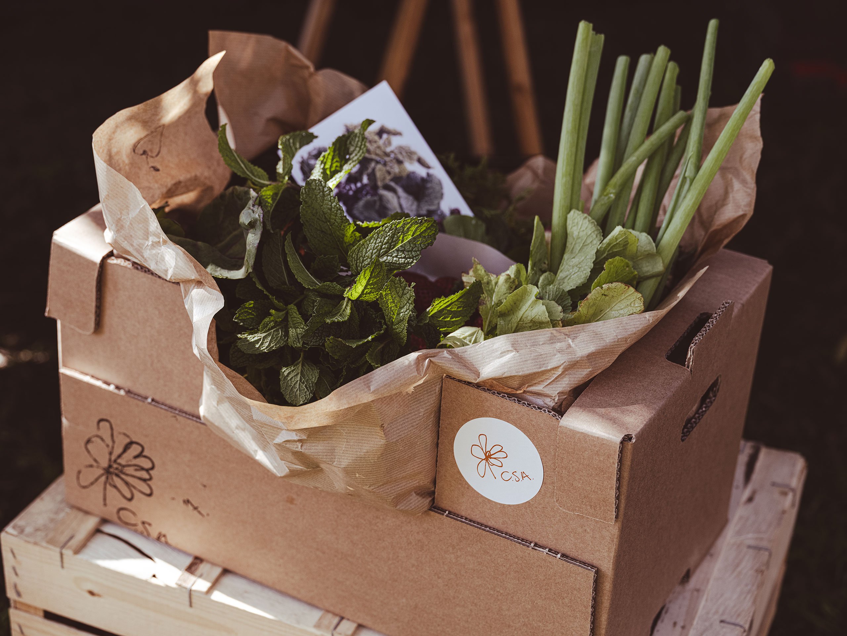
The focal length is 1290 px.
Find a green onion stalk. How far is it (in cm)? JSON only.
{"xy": [568, 144], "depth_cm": 97.9}
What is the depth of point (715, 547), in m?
1.08
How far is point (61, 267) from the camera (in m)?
0.98
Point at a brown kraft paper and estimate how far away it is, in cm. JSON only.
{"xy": [397, 393], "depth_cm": 84.3}
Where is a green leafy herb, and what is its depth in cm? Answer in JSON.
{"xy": [313, 276], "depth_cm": 91.3}
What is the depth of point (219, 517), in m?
1.01
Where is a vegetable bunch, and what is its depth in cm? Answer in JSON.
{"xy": [615, 218], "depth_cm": 99.5}
